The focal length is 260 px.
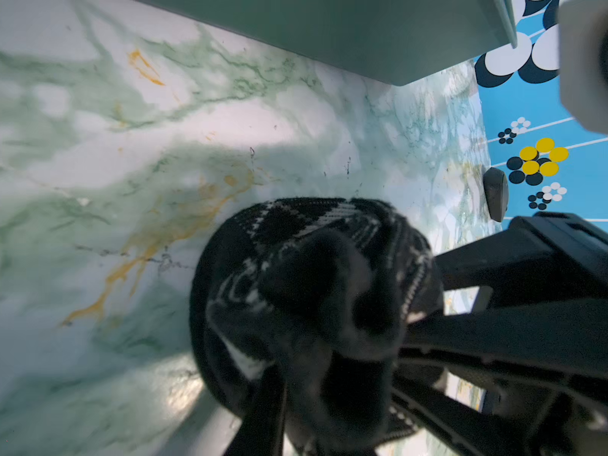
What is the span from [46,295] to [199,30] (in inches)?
3.89

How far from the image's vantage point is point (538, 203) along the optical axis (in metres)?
0.566

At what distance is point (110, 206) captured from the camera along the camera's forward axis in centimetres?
7.4

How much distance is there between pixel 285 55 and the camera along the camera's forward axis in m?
0.130

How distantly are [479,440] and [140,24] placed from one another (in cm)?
17.1

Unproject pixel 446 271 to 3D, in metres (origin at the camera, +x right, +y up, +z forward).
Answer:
(0.052, -0.015, 0.097)

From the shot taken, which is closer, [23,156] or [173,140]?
[23,156]

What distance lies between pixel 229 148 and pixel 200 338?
0.069m

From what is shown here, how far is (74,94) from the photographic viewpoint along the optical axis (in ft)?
0.225

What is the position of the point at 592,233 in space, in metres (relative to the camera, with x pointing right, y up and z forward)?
(0.108, -0.002, 0.099)

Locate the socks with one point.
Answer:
(311, 284)

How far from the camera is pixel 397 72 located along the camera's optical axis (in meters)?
0.188

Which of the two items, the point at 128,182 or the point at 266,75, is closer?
the point at 128,182

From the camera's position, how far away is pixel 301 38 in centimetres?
11.9

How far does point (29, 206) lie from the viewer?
0.203 ft

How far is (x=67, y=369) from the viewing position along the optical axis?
66 millimetres

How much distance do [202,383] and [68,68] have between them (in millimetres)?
101
